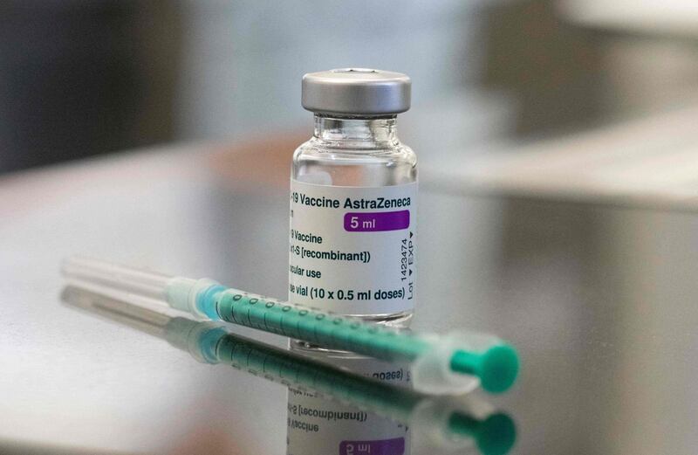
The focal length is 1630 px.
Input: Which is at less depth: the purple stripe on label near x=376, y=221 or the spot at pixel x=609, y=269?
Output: Looking at the purple stripe on label near x=376, y=221 and the spot at pixel x=609, y=269, what sits nearer the lens is the purple stripe on label near x=376, y=221.
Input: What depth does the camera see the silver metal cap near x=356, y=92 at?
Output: The camera sees the silver metal cap near x=356, y=92 at a depth of 302 mm.
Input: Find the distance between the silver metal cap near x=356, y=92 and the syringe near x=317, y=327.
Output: The silver metal cap near x=356, y=92 and the syringe near x=317, y=327 sit about 44 mm from each other.
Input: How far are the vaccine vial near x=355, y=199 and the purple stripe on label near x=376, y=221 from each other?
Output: Between the vaccine vial near x=355, y=199 and the purple stripe on label near x=376, y=221, the distance is 6 mm.
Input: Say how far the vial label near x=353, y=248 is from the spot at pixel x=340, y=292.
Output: Between the vial label near x=353, y=248 and the spot at pixel x=340, y=292, the distance is 9 mm.
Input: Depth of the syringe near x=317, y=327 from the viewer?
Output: The estimated depth of the syringe near x=317, y=327 from the camera is 298 mm.
